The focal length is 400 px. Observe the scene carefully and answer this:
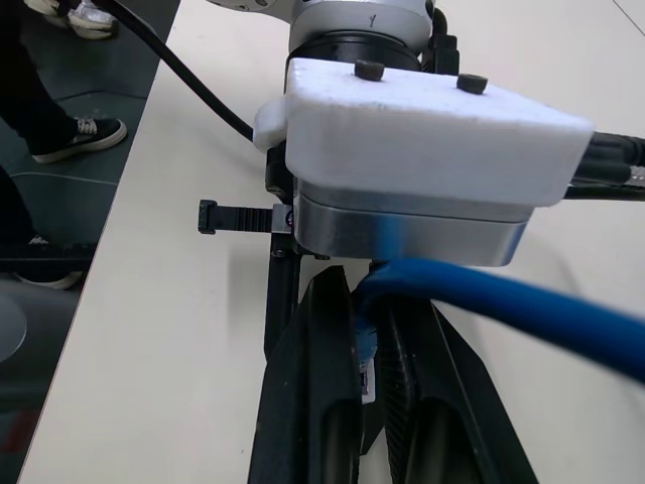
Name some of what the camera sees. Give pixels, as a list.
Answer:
- blue cable (484, 303)

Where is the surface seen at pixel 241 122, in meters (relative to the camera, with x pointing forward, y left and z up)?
(0.211, 0.041, 0.064)

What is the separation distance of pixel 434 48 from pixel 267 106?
0.062m

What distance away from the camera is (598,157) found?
80 mm

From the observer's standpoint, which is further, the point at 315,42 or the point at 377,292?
the point at 315,42

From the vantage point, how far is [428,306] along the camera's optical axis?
0.249ft

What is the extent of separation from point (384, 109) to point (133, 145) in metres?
0.203

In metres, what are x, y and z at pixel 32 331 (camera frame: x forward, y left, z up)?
(0.296, 0.215, -0.065)

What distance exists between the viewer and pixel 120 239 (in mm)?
192

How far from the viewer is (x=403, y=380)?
0.064m

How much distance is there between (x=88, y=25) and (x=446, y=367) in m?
1.428

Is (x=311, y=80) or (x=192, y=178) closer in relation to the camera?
(x=311, y=80)

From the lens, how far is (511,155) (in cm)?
6.5

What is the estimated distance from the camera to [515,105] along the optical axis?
0.070 metres

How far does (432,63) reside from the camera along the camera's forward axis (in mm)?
137

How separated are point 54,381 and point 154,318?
0.043m

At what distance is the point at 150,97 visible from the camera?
0.803ft
